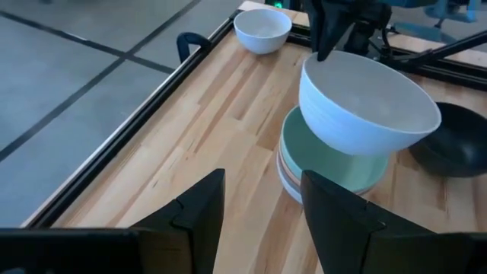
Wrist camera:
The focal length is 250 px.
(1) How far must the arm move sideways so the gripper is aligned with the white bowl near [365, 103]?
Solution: Something like 145 millimeters right.
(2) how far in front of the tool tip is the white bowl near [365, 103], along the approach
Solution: Around 219 millimeters to go.
